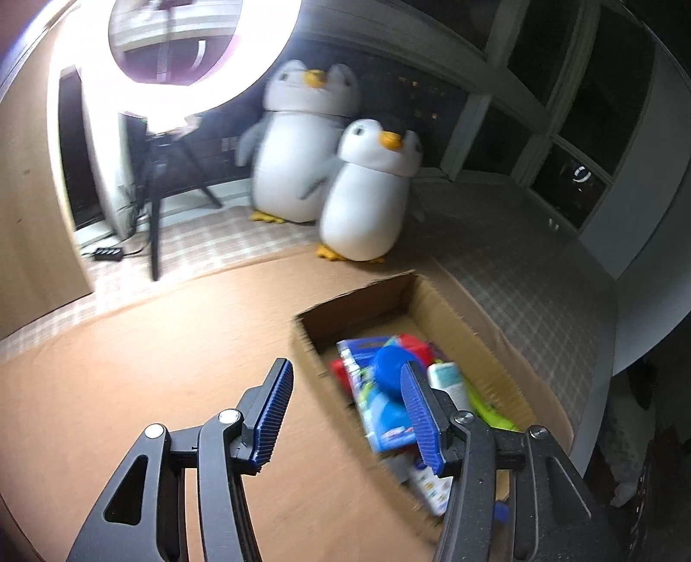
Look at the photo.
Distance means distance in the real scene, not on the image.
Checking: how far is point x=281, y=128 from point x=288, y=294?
24.3 centimeters.
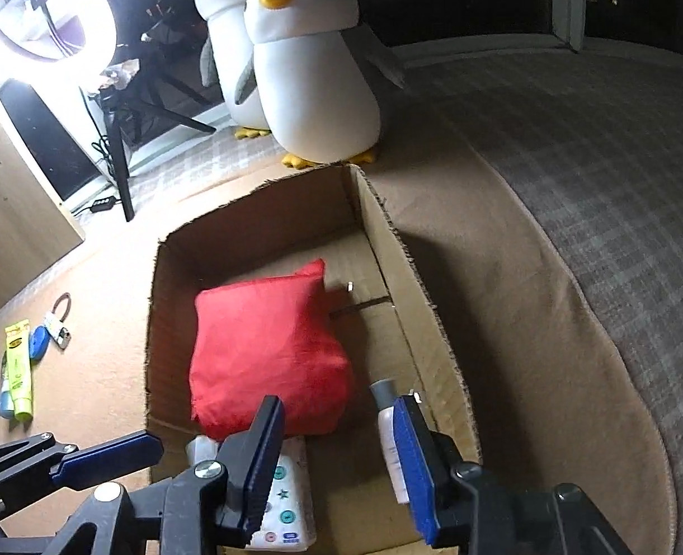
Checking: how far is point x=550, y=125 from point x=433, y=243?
25.0 centimeters.
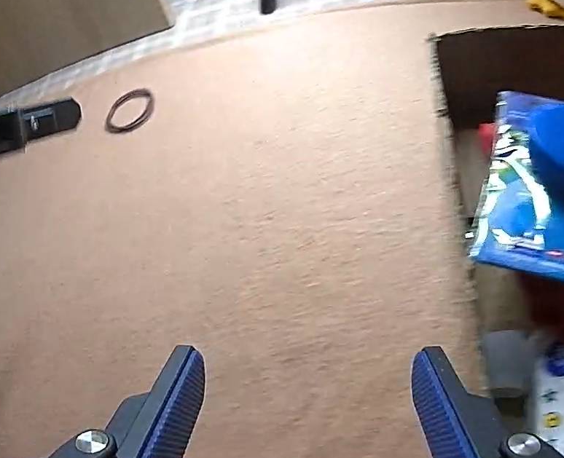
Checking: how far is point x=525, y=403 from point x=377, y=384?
7.3 centimeters.
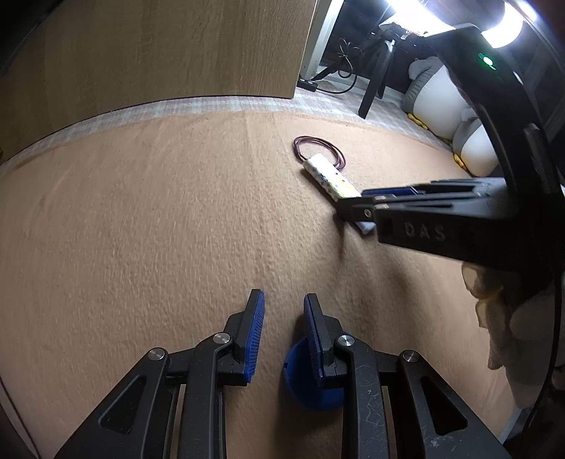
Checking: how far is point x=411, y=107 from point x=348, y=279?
46.2 centimeters.
